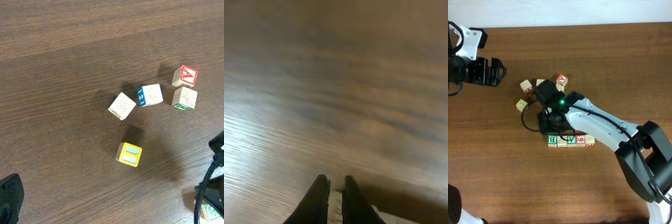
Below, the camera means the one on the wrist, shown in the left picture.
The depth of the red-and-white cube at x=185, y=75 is 34.3 cm.
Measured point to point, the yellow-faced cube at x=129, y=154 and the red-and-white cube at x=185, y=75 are 16.6 cm apart.
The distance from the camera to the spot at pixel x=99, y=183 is 32.0 cm.
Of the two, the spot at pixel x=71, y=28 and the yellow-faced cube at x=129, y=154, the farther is the spot at pixel x=71, y=28.
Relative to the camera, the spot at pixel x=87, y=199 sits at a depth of 31.3 cm.
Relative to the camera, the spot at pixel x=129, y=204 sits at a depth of 32.3 cm.
